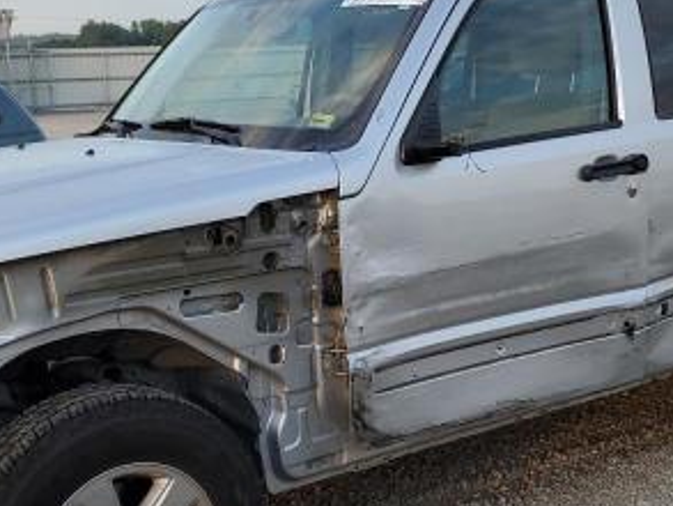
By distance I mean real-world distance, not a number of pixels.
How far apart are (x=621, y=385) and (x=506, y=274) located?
2.57ft

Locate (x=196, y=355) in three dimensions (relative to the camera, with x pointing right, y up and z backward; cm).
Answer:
(-42, -30, -357)

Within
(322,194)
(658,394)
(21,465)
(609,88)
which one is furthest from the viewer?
(658,394)

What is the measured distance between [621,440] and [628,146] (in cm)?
157

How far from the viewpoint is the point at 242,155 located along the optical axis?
3708mm

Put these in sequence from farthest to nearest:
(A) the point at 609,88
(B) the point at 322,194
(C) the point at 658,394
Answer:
1. (C) the point at 658,394
2. (A) the point at 609,88
3. (B) the point at 322,194

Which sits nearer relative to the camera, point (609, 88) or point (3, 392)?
point (3, 392)

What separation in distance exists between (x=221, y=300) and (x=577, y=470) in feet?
6.71

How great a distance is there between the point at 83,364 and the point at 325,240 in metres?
0.80

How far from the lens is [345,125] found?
371 centimetres

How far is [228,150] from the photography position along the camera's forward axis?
149 inches

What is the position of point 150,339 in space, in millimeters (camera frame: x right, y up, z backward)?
(-549, -254, -3539)

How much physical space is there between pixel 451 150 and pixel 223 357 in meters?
0.94

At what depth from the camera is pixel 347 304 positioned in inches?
142

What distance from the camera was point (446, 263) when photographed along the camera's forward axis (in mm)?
3774

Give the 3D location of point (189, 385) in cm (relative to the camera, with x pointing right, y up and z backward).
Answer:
(-45, -40, -366)

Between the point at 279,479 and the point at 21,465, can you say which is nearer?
the point at 21,465

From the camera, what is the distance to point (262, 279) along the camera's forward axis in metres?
3.54

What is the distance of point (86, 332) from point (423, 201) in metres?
1.11

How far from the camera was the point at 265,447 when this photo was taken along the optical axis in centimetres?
360

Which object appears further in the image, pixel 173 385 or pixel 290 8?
pixel 290 8

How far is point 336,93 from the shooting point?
3859 mm

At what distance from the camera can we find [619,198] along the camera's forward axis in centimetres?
417
